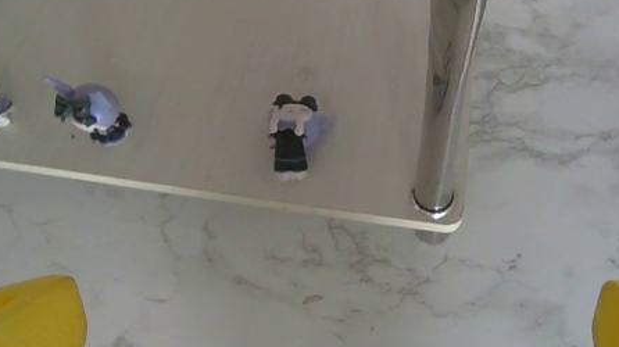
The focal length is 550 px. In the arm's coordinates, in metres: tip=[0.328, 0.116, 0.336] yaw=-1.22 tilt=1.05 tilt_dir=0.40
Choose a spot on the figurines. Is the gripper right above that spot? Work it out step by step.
Figurines: pixel (292, 135)
Where the gripper would land: below the image
Error right in the image ≈ -0.052 m
Error up in the image ≈ 0.169 m
Image right, in the arm's axes = (cos(yaw), sin(yaw)) = (cos(-1.22), sin(-1.22)) = (0.344, -0.939)
Image up, in the arm's axes = (-sin(yaw), cos(yaw)) = (0.939, 0.344)
Move = error right × image right + error up × image up = -0.052 × (0.344, -0.939) + 0.169 × (0.939, 0.344) = (0.141, 0.107) m
Target = tip + move = (0.328, 0.116) + (0.141, 0.107) = (0.469, 0.223) m
Distance to move = √(0.141² + 0.107²) = 0.177 m
Lined up (within 0.02 m)? 0.177 ≥ 0.02, so no
